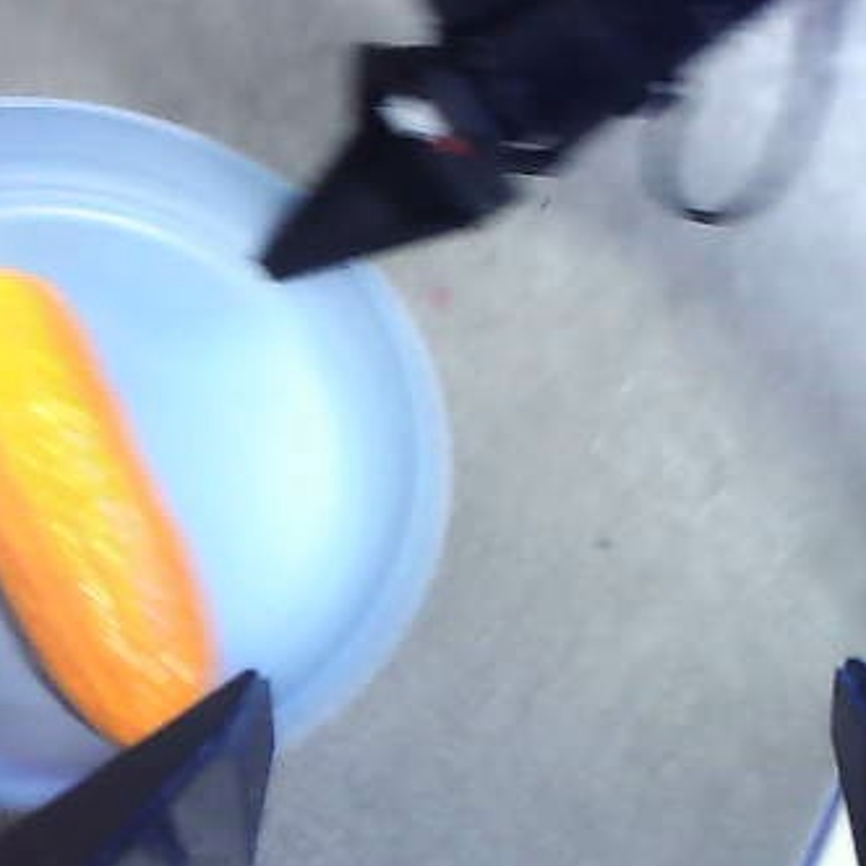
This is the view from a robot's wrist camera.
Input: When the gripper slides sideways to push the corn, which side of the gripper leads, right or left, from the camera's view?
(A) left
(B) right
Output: (A) left
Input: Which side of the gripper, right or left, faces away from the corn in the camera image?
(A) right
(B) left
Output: (A) right
